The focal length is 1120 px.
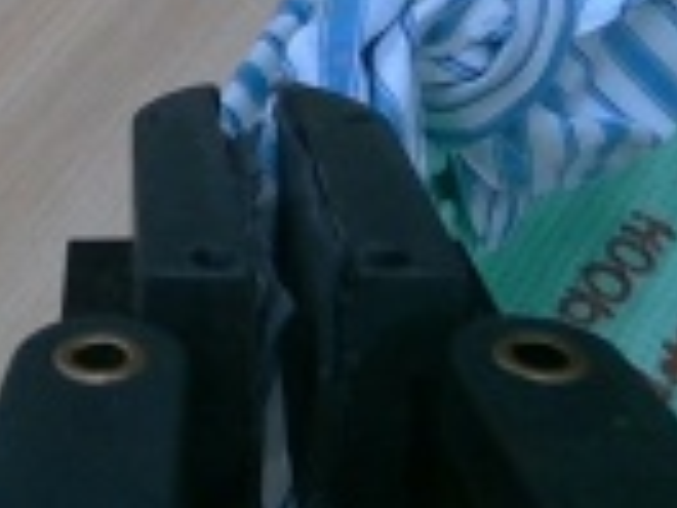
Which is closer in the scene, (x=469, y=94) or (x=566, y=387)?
(x=566, y=387)

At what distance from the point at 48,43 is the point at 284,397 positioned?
180 mm

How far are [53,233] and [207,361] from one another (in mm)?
160

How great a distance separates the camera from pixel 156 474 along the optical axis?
6.2cm

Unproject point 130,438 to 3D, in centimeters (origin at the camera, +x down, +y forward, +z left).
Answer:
(1.1, 6.5, 1.2)

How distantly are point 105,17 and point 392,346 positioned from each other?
19.5cm

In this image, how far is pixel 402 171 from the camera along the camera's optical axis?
89 mm

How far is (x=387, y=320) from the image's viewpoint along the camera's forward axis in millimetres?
78

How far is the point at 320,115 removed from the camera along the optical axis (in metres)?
0.096

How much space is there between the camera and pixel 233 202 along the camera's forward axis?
0.286 ft

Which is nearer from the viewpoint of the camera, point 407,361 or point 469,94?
point 407,361

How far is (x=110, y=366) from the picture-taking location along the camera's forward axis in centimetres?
7.2

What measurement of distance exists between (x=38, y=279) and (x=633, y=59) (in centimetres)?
12.6

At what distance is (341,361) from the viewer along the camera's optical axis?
0.079 metres

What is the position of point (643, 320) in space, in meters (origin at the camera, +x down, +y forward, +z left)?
(0.012, 0.226, -0.056)

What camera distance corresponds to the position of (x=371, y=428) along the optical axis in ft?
0.265
